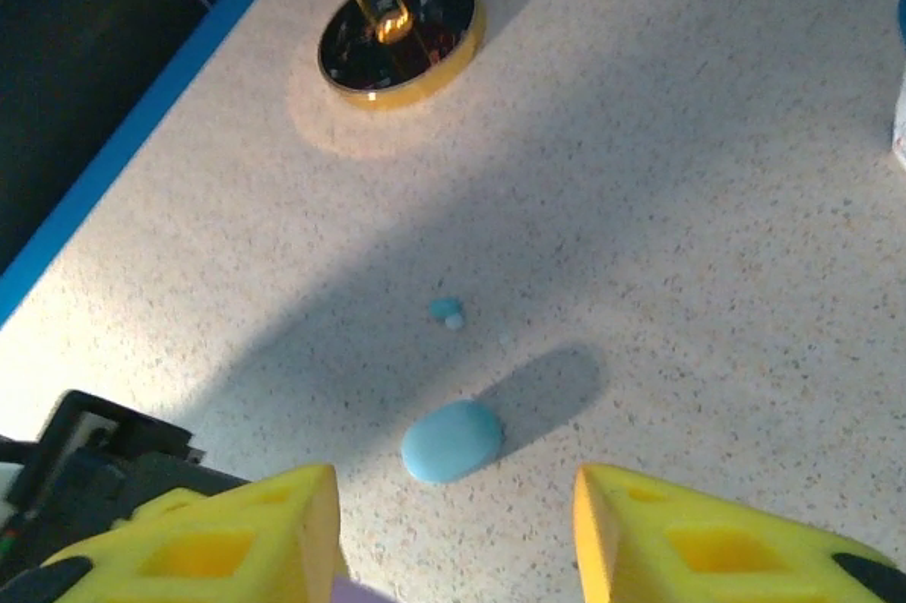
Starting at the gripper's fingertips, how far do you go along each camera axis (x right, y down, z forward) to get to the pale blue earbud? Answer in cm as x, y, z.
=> (-0.2, -1.0, 30.4)
